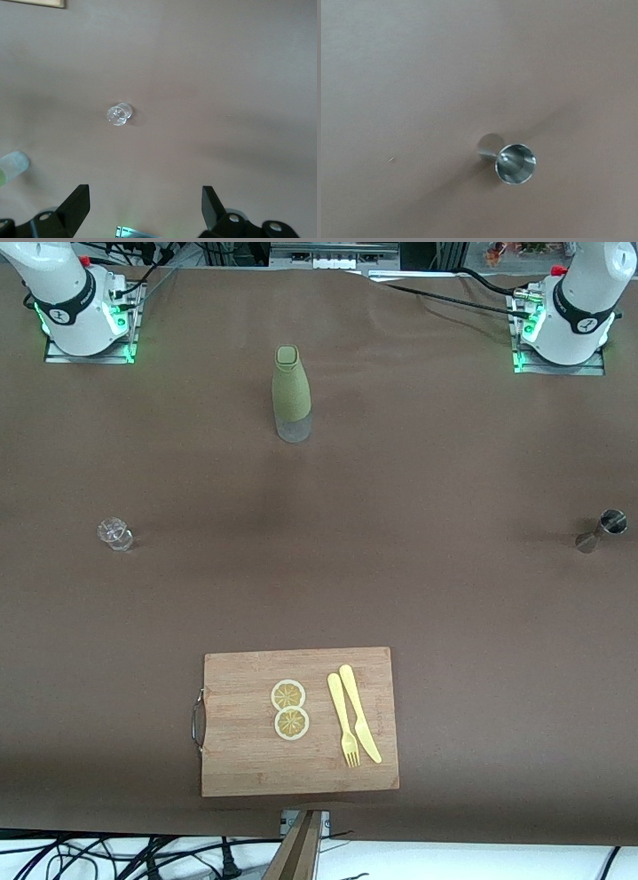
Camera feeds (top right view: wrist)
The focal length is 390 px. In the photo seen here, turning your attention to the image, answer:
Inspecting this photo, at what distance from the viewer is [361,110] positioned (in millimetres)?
504

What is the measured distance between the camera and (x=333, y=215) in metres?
0.508

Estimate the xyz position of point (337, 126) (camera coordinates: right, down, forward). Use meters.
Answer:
(-0.175, 0.011, 0.500)

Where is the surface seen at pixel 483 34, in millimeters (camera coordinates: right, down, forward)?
(7, -111, 528)

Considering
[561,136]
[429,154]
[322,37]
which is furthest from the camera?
[561,136]

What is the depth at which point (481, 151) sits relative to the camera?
21.22 inches

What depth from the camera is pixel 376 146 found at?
512 mm

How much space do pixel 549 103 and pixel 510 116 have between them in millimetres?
61

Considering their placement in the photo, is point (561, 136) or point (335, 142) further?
point (561, 136)

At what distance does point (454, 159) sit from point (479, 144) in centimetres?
4.0

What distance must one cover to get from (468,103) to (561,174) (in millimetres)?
180

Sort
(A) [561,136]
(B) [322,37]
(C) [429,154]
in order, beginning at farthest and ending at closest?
(A) [561,136]
(C) [429,154]
(B) [322,37]

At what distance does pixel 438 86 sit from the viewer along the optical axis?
20.56 inches

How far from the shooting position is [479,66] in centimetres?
53.1

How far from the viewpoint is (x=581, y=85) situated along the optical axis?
56.6 cm

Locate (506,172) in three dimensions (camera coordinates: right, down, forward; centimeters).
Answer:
(3.3, 6.5, 45.9)

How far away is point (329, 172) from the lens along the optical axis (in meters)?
0.503

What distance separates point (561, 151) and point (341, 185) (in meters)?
0.309

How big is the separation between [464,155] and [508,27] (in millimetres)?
184

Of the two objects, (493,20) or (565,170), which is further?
(565,170)

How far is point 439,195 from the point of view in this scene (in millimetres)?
536

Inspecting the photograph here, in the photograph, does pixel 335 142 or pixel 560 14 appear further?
pixel 560 14

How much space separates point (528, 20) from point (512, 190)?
0.240 meters
